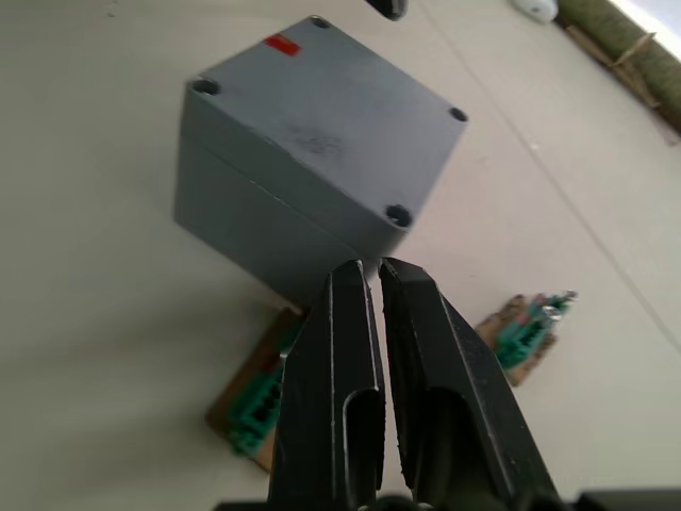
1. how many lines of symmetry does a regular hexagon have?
a regular hexagon has six lines of symmetry.
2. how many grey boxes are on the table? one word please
one
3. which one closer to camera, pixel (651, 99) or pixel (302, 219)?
pixel (302, 219)
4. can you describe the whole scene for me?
a grey box with a small red mark on its lid sits on a pale surface, with dark round holes at the corners of its top. two green parts on brown bases lie nearby, and the black fingers of a gripper reach in from the bottom. more objects are partly visible along the top edge.
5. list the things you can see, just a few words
grey box, two green parts on brown bases, black gripper fingers
